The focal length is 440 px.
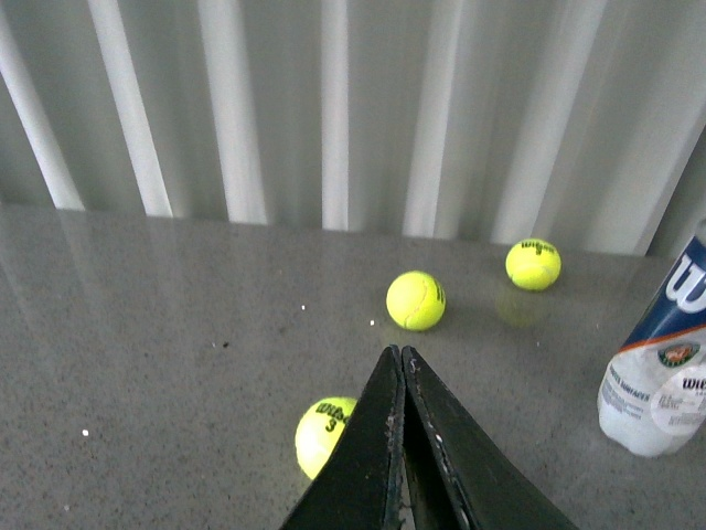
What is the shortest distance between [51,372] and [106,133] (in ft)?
1.319

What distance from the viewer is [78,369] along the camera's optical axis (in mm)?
441

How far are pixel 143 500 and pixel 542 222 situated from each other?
0.619 meters

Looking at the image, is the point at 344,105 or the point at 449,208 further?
the point at 449,208

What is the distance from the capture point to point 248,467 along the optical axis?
362mm

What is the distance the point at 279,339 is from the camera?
49.0 cm

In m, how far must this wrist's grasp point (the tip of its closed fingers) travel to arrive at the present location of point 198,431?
0.343

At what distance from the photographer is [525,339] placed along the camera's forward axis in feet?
1.688

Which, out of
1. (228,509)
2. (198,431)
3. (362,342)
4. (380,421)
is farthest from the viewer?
(362,342)

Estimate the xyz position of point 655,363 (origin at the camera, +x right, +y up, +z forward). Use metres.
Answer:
(0.237, -0.072, 0.341)

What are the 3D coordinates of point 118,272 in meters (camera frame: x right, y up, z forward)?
(-0.313, -0.001, 0.585)

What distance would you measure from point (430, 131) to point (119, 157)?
48.6cm

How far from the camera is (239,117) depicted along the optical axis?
614 mm

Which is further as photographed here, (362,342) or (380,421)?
(362,342)

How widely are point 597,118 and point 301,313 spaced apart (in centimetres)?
47.7

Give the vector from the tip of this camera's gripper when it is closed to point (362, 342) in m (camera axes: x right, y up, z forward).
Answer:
(0.002, -0.058, 0.391)

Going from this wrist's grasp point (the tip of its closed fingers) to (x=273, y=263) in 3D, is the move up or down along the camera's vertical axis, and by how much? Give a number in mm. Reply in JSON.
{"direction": "up", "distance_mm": 33}

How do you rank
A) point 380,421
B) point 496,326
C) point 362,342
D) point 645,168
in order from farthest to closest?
point 645,168 > point 496,326 > point 362,342 > point 380,421

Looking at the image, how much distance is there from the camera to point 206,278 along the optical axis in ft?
1.911

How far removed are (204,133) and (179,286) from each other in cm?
24.7

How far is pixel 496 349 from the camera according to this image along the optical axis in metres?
0.497

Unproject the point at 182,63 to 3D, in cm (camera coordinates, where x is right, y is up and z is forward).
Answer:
(-23.6, 28.9, 60.8)

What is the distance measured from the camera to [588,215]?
2.244 ft

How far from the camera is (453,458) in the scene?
0.066 meters

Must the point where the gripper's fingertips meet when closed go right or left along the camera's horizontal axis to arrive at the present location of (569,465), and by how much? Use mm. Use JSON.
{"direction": "right", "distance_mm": 180}

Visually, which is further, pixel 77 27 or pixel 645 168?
pixel 645 168

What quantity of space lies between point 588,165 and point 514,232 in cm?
13.9
